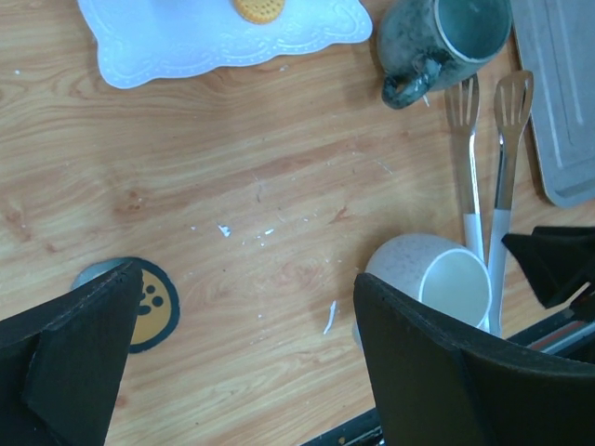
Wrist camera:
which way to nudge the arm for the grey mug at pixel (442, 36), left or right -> Right.
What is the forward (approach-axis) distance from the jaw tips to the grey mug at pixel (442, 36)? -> 0.243 meters.
